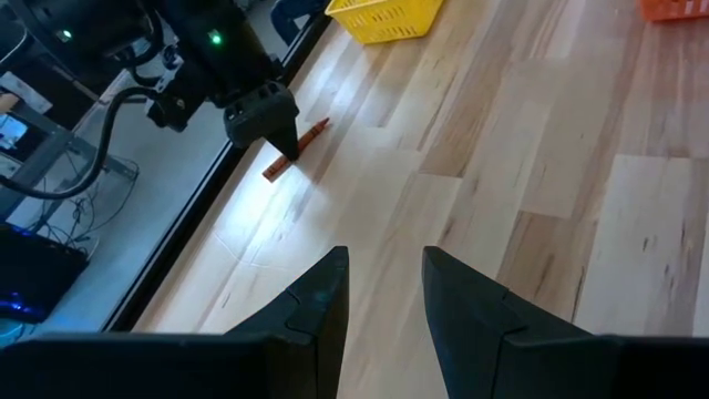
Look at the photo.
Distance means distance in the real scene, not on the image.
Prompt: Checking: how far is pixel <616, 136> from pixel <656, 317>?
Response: Just about 11.2 centimeters.

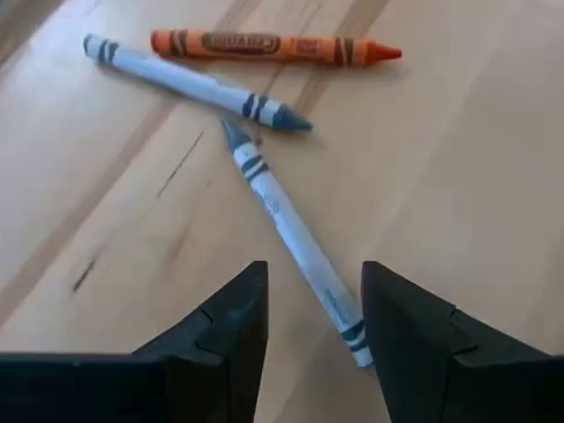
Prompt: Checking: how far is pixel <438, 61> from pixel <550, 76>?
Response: Just about 3.9 centimeters.

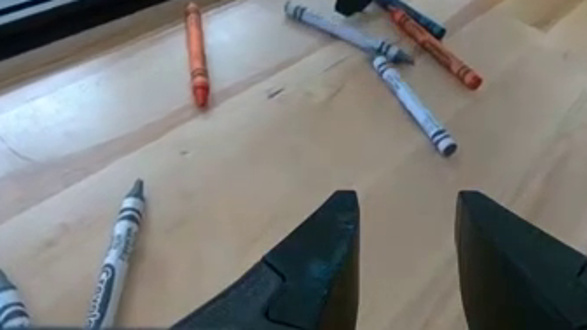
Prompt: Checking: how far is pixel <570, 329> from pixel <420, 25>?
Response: Just about 32.0 centimeters.

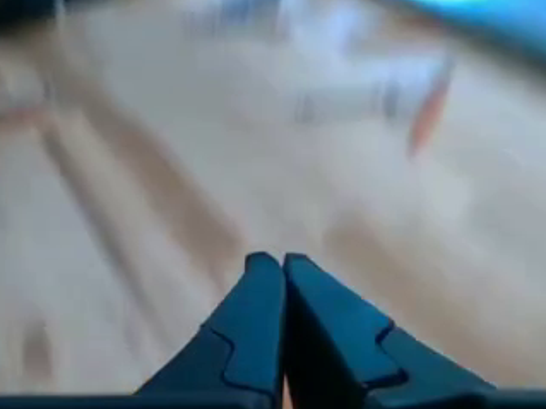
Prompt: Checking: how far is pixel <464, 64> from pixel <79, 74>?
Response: Just about 38.1 centimeters.

